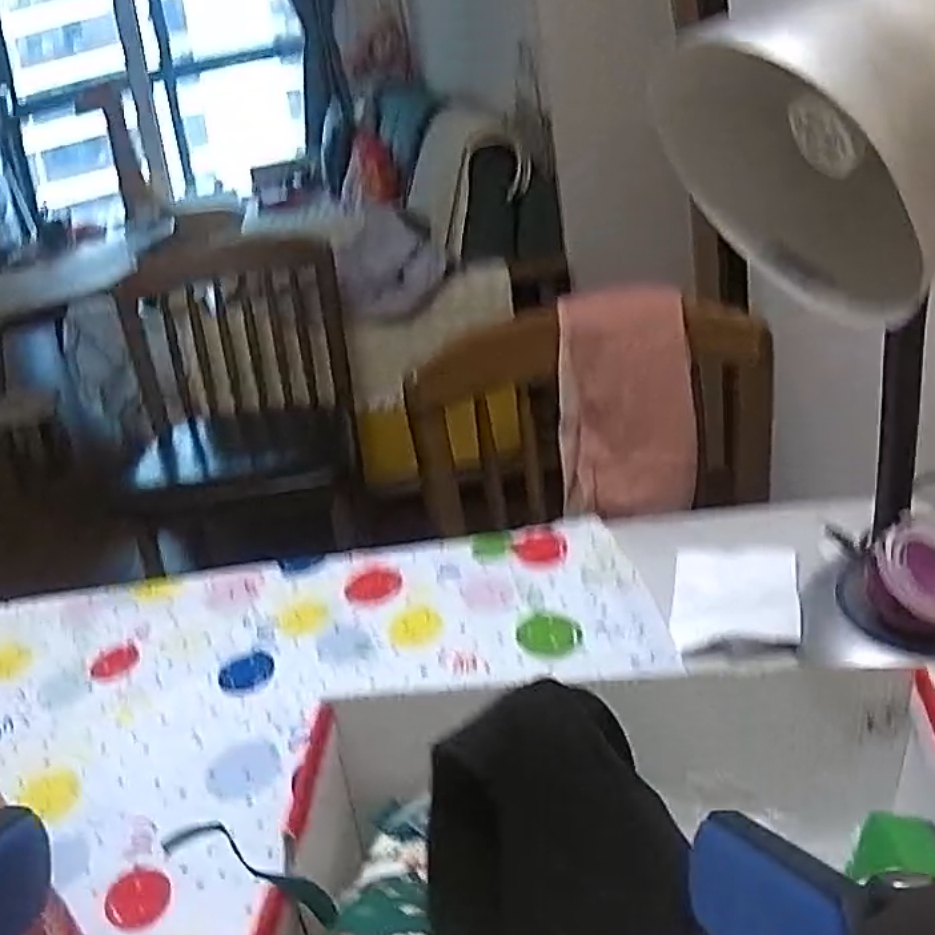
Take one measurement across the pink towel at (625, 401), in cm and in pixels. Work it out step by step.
Real size ≈ 15.4 cm
Edge pixels: (562, 406), (692, 397)
Size in the image = √((692 - 562)² + (406 - 397)²) = 130 px
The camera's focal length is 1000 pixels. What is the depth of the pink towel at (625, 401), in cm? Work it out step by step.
Distance = focal length × real size / size in the image = 1000 × 15.4 / 130 = 118.5 cm
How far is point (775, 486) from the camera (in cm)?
116.5
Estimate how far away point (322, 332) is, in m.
1.913
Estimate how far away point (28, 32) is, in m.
4.185
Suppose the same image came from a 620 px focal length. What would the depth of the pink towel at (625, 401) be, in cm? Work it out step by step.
Distance = focal length × real size / size in the image = 620 × 15.4 / 130 = 73.4 cm
